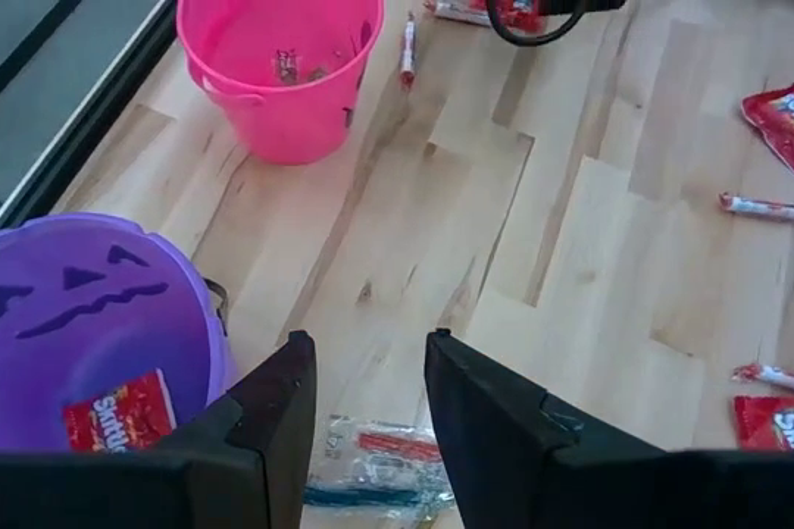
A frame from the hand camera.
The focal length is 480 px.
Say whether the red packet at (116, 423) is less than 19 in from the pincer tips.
Yep.
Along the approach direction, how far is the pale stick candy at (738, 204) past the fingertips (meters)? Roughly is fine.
About 0.29 m.
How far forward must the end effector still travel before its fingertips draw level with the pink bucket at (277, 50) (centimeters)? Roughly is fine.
About 38 cm.
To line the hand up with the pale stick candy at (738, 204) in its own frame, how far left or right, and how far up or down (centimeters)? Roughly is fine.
Right: 33 cm, down: 3 cm.
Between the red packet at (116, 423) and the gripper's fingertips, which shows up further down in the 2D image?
The red packet at (116, 423).
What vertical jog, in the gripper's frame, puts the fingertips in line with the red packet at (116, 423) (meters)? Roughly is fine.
Down: 0.16 m.
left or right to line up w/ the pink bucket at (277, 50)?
Left.
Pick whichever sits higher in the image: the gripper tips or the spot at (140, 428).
The gripper tips.
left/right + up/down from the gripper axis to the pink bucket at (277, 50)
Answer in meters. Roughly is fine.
Left: 0.06 m, up: 0.09 m.
